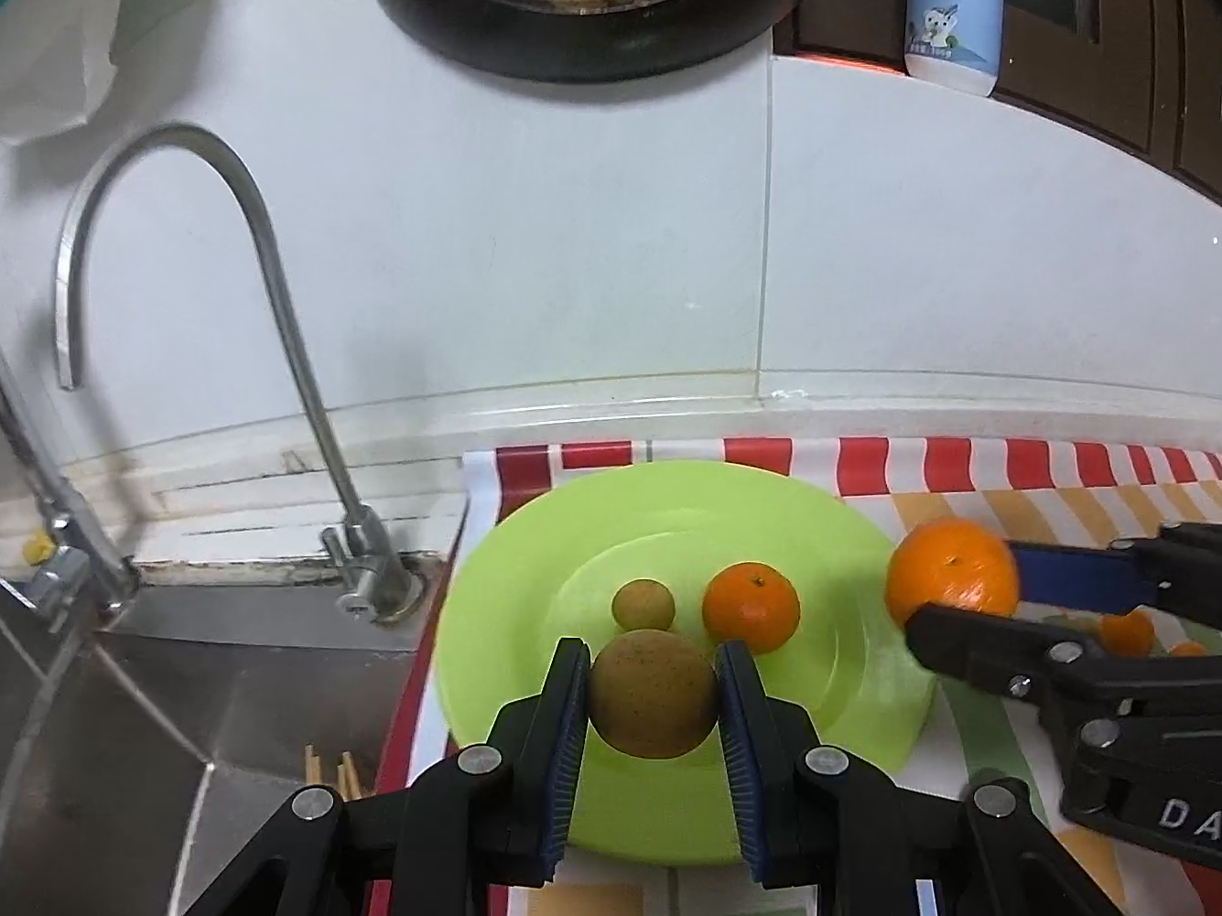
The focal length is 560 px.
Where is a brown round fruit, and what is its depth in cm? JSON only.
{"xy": [650, 690], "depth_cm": 10.2}
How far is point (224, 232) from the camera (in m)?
0.23
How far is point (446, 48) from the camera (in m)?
0.18
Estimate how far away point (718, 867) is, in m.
0.17
